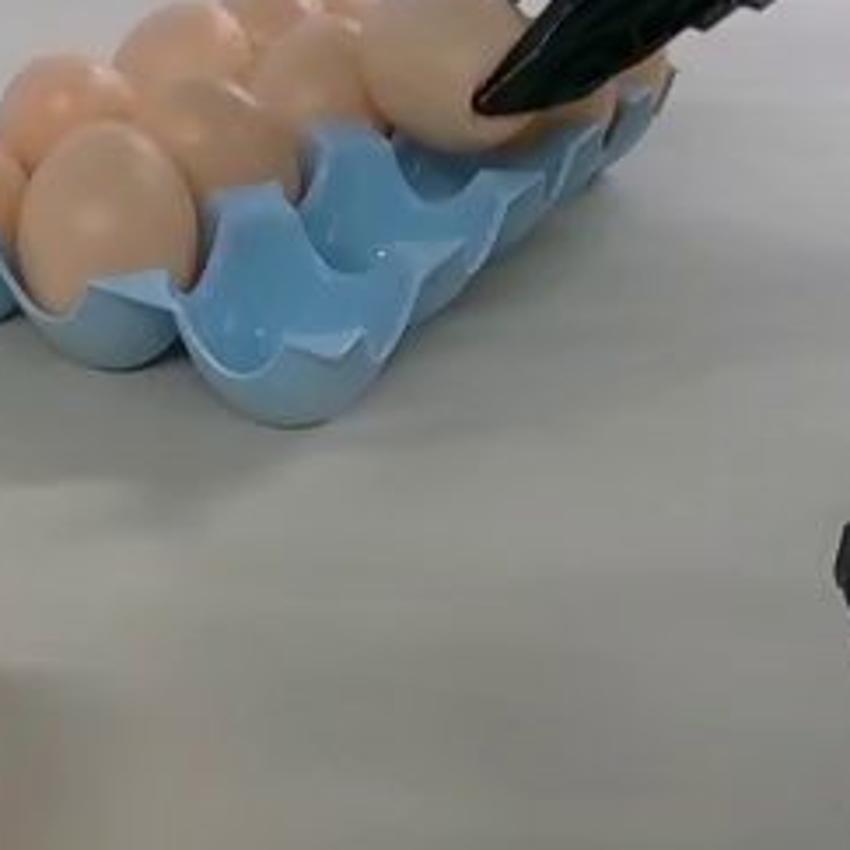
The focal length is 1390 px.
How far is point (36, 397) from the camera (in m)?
0.296
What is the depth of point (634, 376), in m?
0.305
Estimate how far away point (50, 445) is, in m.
0.279
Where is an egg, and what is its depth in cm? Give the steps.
Location: (110, 211)
Opposite edges: (22, 232), (192, 192)
Size in the image = sqrt((192 - 22)^2 + (232 - 192)^2) = 175 px
Actual size: about 3.6 cm
Distance from the camera = focal length * actual size / size in the image = 1390 * 3.6 / 175 = 28.6 cm
